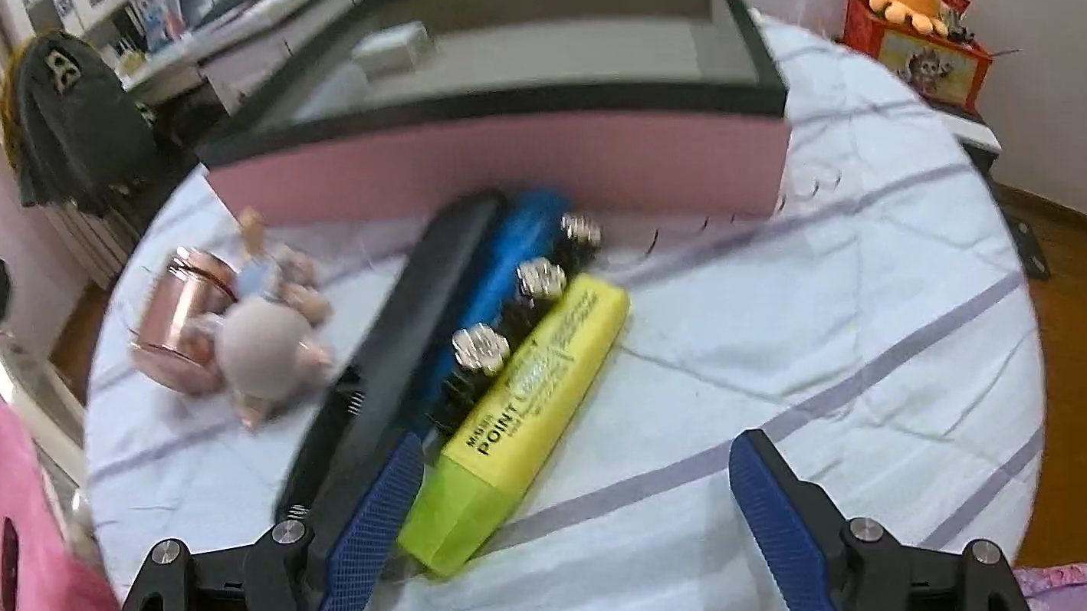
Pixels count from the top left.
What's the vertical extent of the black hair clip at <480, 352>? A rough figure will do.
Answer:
Its top is 19mm up.
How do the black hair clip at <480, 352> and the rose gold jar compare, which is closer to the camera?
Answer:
The black hair clip.
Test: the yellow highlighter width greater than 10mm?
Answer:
Yes.
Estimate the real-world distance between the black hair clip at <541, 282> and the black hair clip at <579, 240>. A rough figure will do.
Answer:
Around 26mm.
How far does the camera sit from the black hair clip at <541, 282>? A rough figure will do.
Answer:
The camera is 149mm from the black hair clip at <541, 282>.
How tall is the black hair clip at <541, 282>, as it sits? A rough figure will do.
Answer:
I'd say 17mm.
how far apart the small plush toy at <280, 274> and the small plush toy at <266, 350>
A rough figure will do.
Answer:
29mm
